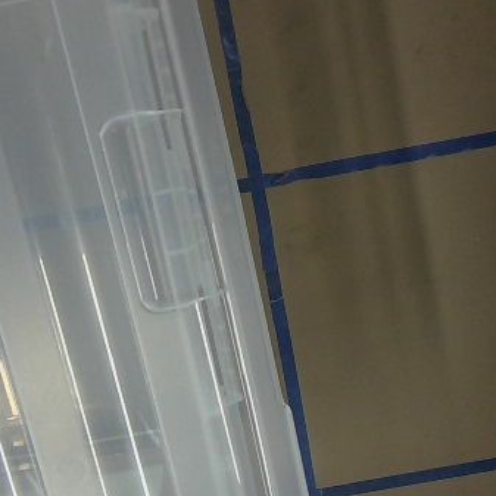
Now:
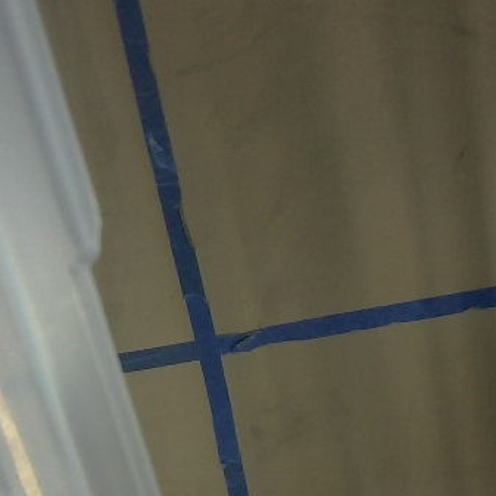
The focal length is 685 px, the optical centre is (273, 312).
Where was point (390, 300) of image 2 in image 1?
[377, 150]
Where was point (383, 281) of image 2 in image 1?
[372, 136]
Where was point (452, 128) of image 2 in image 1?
[412, 34]
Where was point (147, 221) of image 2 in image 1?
[220, 94]
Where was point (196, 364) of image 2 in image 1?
[249, 194]
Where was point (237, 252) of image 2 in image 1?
[277, 115]
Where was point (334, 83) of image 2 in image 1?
[338, 5]
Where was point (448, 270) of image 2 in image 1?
[414, 129]
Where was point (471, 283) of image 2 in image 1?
[429, 138]
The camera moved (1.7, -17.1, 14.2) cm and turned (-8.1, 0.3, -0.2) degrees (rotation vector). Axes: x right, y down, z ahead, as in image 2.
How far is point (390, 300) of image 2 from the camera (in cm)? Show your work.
In image 1: (377, 150)
Lens distortion: small
With the camera's turn undone = (377, 150) rotated by (8.1, -0.3, 0.2) degrees = (379, 44)
Parallax in y = 44 - 300 = -256 px
Pixels from centre = 44 - 312 = -268 px
Depth = (focal length · move down - pixels from centre · move ahead) / parallax = (685 · (-17.1) - (-268) · 14.2) / (-256) = (-11713.5 - (-3805.6)) / (-256) = -7907.9 / (-256) = 30.9 cm
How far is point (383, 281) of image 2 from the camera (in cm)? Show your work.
In image 1: (372, 136)
Lens distortion: small
With the camera's turn undone = (372, 136) rotated by (8.1, -0.3, 0.2) degrees = (374, 29)
Parallax in y = 29 - 281 = -252 px
Pixels from centre = 29 - 312 = -283 px
Depth = (focal length · move down - pixels from centre · move ahead) / parallax = (685 · (-17.1) - (-283) · 14.2) / (-252) = (-11713.5 - (-4018.6)) / (-252) = -7694.9 / (-252) = 30.5 cm
